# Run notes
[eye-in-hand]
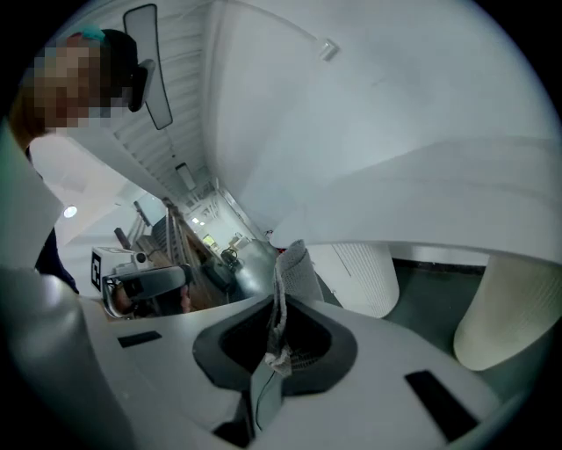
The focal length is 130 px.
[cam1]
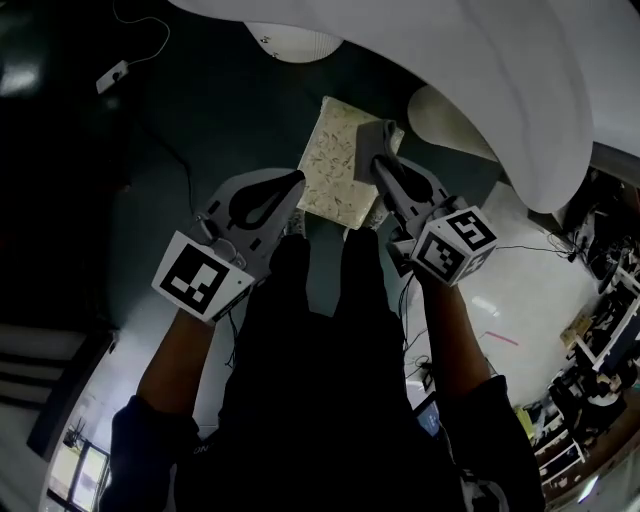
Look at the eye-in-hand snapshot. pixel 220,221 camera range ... 15.8 ft
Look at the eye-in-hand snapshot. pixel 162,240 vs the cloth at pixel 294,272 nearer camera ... the cloth at pixel 294,272
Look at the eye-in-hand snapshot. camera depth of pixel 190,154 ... 6.4 ft
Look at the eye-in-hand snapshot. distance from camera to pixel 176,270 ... 0.4 ft
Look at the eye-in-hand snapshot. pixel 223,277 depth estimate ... 6.7 ft
